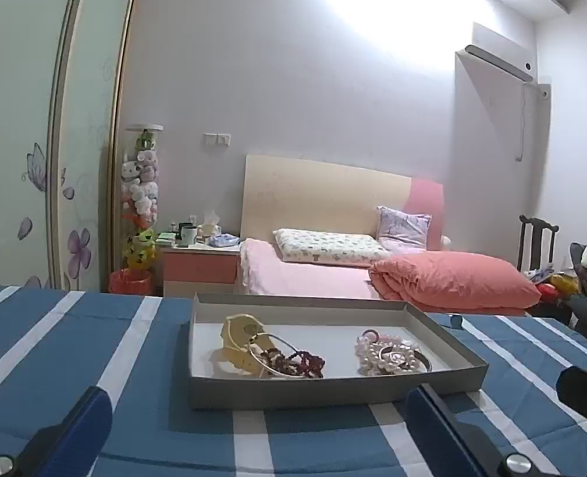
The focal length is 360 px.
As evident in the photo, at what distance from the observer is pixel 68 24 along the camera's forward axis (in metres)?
1.164

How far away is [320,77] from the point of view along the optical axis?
2.304 meters

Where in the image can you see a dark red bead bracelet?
[308,363]

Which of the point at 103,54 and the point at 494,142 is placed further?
the point at 494,142

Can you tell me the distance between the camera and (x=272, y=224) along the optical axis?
235.2cm

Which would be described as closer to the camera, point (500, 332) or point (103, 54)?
point (500, 332)

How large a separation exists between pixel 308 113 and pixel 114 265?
1667mm

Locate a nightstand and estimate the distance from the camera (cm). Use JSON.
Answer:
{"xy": [198, 267], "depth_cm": 202.8}

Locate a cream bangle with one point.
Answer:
[239,332]

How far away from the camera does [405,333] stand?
1.632ft

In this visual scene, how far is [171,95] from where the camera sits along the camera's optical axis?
2.141 meters

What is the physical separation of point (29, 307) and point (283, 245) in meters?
1.669

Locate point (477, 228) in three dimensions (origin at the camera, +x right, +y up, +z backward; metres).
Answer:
(1.556, 0.132, -2.738)

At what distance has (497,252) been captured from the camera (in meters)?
2.822

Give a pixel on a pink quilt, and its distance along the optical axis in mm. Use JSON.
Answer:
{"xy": [454, 276], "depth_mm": 1352}

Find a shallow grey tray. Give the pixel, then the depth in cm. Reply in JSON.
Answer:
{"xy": [337, 393], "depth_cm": 30.0}

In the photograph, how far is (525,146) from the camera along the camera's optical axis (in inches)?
107.32

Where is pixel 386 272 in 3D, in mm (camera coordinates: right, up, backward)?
(437, -152, -1644)

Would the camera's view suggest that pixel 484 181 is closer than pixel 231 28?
No

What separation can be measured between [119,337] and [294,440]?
0.811ft

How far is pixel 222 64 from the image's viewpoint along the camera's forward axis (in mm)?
2169

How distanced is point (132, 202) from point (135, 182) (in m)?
0.129
